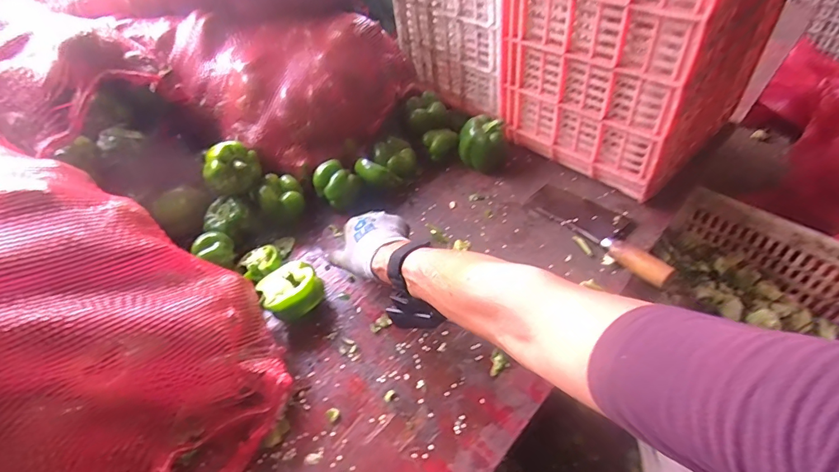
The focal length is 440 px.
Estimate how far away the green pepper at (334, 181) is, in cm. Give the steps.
Endpoints: (316, 168), (355, 200)
True size: about 8.1 cm
Size in pixels = sqrt((355 - 316)^2 + (200 - 168)^2) = 50 px
Distance from the camera = focal length * true size / size in pixels = 440 * 8.1 / 50 = 71.3 cm
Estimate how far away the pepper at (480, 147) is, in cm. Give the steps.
Endpoints: (483, 113), (483, 173)
True size: about 10.2 cm
Size in pixels = 173 - 113 = 60 px
Distance from the camera = focal length * true size / size in pixels = 440 * 10.2 / 60 = 74.8 cm
